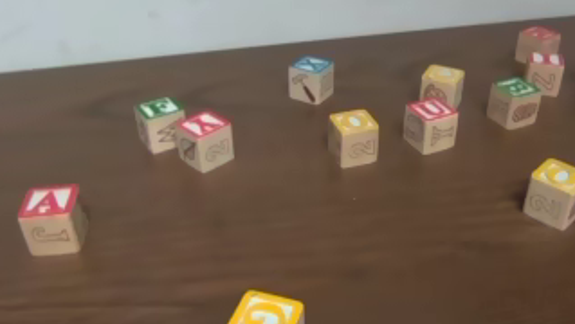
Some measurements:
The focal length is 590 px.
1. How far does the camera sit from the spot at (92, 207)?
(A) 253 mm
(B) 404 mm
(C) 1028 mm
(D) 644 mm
B
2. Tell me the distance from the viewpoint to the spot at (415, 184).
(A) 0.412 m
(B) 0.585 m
A
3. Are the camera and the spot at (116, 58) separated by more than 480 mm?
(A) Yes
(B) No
A
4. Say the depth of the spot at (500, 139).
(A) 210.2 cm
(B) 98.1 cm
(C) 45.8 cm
C
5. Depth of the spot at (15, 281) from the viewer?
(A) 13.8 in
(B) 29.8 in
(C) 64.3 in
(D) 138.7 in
A
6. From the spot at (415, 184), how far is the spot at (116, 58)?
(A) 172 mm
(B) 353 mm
B
